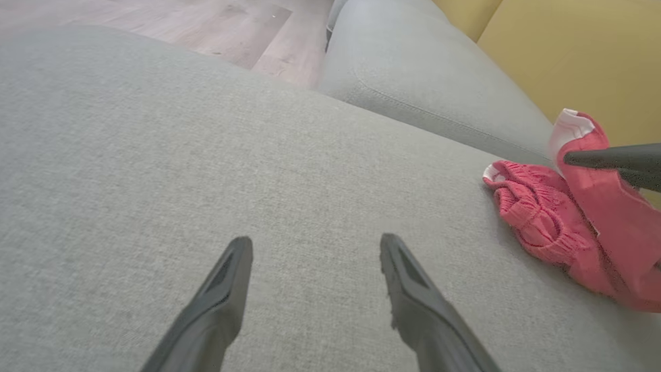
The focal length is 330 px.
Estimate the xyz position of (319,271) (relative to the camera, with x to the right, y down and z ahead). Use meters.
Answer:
(-0.007, 0.053, 0.200)

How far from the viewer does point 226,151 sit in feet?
0.844

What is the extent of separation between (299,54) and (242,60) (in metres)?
0.378

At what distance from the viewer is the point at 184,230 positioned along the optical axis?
19.1cm

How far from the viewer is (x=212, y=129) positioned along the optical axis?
0.274 metres

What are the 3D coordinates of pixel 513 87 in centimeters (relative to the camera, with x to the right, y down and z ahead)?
(49.7, -26.7, 93.6)

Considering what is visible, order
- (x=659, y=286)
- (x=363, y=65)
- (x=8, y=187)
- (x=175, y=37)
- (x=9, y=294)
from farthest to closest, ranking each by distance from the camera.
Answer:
(x=175, y=37)
(x=363, y=65)
(x=659, y=286)
(x=8, y=187)
(x=9, y=294)

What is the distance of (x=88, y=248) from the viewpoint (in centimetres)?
16.4

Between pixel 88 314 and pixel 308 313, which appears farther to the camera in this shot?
pixel 308 313

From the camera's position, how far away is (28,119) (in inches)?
8.70

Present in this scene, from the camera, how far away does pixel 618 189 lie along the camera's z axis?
25.2cm

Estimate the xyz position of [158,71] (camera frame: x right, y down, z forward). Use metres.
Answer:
(-0.171, -0.114, 0.329)

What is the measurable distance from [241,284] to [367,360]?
11.7 cm

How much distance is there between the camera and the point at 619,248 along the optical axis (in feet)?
0.816

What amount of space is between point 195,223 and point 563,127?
0.321 meters

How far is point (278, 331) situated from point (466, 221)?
0.196m

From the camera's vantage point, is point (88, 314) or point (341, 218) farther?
point (341, 218)

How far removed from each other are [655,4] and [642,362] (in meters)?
0.955

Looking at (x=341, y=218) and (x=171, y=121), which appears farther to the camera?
(x=171, y=121)

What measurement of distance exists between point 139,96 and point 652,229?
0.412 metres

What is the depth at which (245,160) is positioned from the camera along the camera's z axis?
10.09 inches

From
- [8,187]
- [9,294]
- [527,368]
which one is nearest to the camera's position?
[9,294]

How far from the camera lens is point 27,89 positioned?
0.247 m
